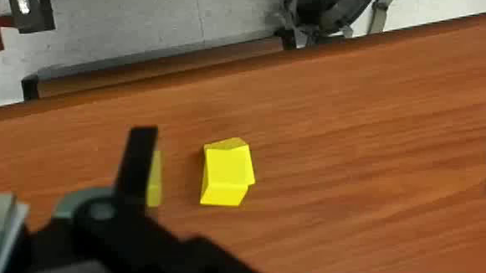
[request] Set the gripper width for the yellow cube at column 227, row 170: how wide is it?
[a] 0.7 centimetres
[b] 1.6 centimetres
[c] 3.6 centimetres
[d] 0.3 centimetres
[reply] [c]
